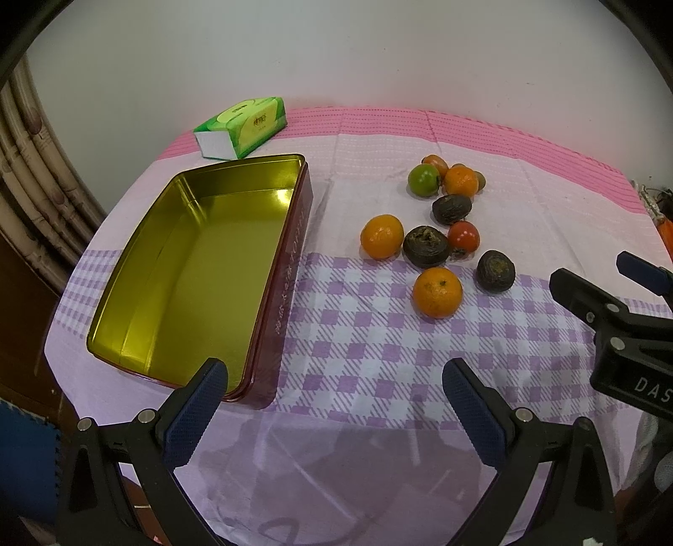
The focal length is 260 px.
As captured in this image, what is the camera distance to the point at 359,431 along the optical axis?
0.491 ft

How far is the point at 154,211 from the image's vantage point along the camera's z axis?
8.80 inches

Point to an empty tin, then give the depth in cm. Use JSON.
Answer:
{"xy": [286, 269], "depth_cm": 19.0}

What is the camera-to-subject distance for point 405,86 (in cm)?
37.2

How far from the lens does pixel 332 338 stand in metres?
0.187

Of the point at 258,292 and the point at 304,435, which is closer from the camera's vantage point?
the point at 304,435

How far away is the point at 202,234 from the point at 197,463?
22.8cm

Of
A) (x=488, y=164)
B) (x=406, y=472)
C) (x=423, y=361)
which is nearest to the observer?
(x=406, y=472)

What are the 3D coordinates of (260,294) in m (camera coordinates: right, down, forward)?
(-0.062, 0.007, 0.211)

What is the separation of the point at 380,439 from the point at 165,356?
185 millimetres

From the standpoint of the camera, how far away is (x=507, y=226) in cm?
23.3

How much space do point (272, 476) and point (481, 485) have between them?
14.4cm

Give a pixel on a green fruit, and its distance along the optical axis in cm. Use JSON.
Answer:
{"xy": [423, 179], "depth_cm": 24.0}

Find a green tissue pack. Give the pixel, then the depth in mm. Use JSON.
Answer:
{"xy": [242, 126], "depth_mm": 311}

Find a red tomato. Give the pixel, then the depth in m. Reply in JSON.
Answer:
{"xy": [464, 235], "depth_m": 0.200}

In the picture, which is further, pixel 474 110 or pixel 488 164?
pixel 474 110

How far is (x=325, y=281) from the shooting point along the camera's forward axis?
21.4 centimetres

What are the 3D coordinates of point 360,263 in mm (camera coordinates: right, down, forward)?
(22, -19, 220)

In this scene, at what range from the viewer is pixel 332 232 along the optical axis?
241 millimetres

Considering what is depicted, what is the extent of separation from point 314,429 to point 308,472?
0.105ft

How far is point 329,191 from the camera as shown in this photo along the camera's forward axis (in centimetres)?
27.5
